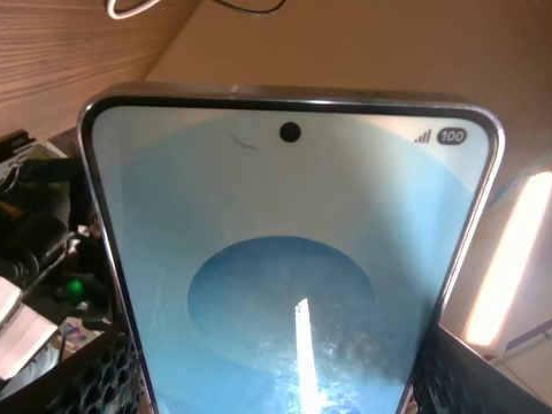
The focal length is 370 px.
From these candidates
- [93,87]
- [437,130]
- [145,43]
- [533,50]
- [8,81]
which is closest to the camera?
[437,130]

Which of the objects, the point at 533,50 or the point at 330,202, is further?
the point at 533,50

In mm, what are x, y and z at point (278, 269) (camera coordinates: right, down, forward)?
(1, 13, 77)

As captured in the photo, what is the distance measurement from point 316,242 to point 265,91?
30 millimetres

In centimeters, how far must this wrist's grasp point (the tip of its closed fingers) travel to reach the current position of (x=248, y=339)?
1.0

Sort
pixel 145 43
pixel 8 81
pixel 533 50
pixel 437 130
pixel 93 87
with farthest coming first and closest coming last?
1. pixel 533 50
2. pixel 145 43
3. pixel 93 87
4. pixel 8 81
5. pixel 437 130

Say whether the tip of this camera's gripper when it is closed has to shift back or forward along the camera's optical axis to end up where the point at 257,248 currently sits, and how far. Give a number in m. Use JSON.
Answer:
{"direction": "back", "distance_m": 0.020}

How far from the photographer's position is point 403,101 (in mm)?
61

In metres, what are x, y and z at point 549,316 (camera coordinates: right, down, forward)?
(1.599, 0.644, 2.144)

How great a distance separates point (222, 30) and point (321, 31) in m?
0.209

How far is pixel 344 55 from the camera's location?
2.583 ft

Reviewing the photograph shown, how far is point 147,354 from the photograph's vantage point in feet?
0.300

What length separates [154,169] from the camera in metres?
0.067

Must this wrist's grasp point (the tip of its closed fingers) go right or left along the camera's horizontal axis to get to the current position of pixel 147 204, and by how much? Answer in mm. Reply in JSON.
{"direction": "left", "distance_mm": 24}

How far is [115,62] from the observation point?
2.102 ft

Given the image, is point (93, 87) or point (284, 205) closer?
point (284, 205)

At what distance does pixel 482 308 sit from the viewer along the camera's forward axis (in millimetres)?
1564

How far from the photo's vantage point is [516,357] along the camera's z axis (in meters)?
2.235

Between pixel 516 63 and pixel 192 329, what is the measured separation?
90.5 centimetres

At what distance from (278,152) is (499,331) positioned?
1757mm

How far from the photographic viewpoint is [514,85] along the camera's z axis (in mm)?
774

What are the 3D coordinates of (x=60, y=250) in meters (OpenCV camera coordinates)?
(-0.269, 0.054, 0.465)

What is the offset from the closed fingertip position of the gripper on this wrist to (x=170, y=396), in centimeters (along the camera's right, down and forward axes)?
(-2.8, 1.6, 0.3)

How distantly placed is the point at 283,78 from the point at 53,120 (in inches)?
18.13

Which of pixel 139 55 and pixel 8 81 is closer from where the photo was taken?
pixel 8 81

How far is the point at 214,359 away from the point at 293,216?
0.045 m

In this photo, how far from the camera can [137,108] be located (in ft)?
0.202
